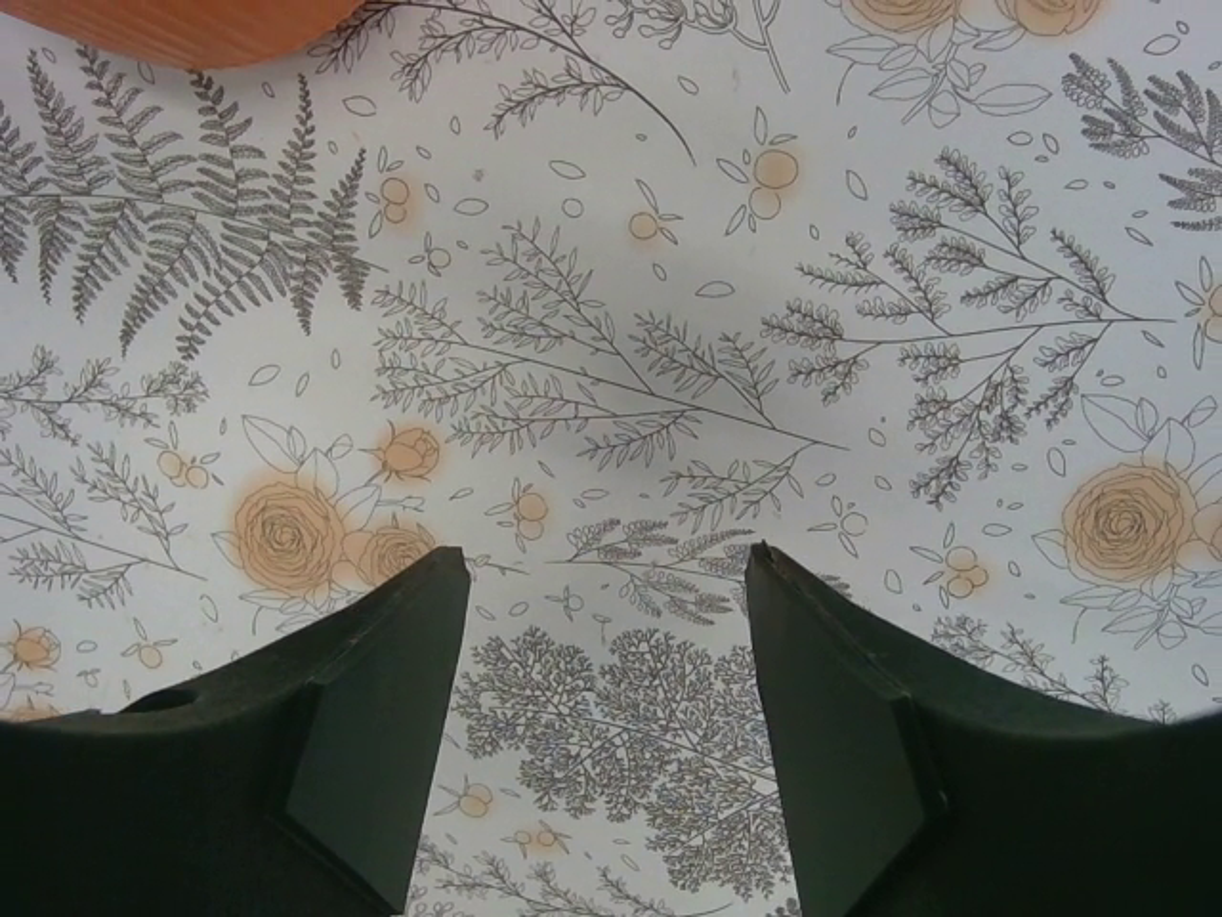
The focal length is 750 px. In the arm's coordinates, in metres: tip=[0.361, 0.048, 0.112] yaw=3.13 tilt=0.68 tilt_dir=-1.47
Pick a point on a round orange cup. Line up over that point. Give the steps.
Round orange cup: at (176, 33)
Where the gripper would land: (636, 465)
Gap right in the image ≈ -0.111 m
Gap up in the image ≈ 0.118 m
Image right, in the arm's axes = (cos(yaw), sin(yaw)) = (cos(3.13), sin(3.13)) = (-1.000, 0.012)
Image up, in the arm's axes = (-sin(yaw), cos(yaw)) = (-0.012, -1.000)
Move = gap right × image right + gap up × image up = -0.111 × (-1.000, 0.012) + 0.118 × (-0.012, -1.000) = (0.110, -0.119) m
Target = tip + move = (0.361, 0.048) + (0.110, -0.119) = (0.471, -0.071) m
Length of the move = √(0.110² + (-0.119)²) = 0.162 m
Already lined up (within 0.02 m)? 0.162 ≥ 0.02, so no
